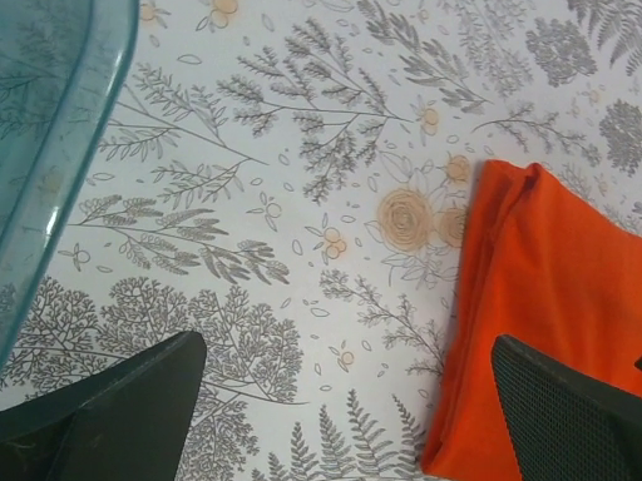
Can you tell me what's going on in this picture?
Two dark gripper fingers hover over a white surface patterned with leaves and flowers, with a folded orange-red cloth on the right and part of a translucent blue-green container on the left.

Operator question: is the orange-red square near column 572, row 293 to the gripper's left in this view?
No

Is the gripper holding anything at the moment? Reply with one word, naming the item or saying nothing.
Nothing

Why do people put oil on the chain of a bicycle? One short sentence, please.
Oil reduces friction and helps prevent rust.

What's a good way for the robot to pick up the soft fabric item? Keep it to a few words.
Pinch a raised fold gently.

